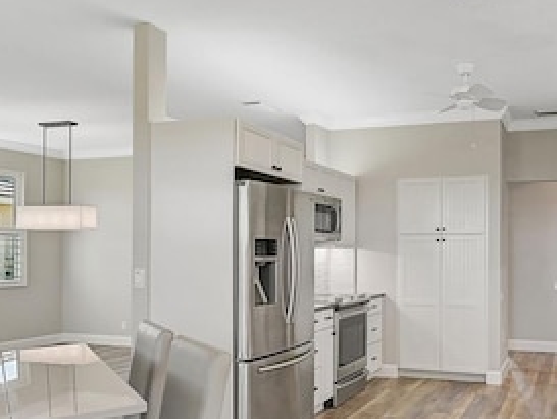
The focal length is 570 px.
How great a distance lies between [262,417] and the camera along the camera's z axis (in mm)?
3584

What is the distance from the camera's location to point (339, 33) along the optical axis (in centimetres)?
385

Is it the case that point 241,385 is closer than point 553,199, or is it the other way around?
point 241,385

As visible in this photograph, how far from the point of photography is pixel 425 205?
226 inches

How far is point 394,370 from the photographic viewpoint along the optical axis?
575 centimetres

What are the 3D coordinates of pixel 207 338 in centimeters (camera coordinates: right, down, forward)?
(-41, 81, 365)

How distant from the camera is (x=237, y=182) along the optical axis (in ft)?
12.0

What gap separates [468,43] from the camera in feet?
12.7

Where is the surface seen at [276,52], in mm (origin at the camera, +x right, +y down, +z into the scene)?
(24, -1129, 4305)

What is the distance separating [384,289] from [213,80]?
8.67ft

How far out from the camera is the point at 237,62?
182 inches

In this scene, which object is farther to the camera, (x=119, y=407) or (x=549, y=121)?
(x=549, y=121)

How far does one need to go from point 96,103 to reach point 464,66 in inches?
149

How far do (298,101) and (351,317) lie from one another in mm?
2116

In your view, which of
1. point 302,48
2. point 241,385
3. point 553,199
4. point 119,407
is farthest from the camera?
point 553,199

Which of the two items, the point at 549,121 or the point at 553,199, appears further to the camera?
the point at 553,199

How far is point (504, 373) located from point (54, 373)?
4.84 metres

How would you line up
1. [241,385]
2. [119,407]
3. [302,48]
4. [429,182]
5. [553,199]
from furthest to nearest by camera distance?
[553,199]
[429,182]
[302,48]
[241,385]
[119,407]

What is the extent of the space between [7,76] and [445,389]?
478 cm

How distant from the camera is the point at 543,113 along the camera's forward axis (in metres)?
5.58

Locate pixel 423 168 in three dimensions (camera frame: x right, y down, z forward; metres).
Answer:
(1.53, -0.42, 5.82)

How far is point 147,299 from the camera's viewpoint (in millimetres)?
3852

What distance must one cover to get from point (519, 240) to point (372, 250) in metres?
2.38
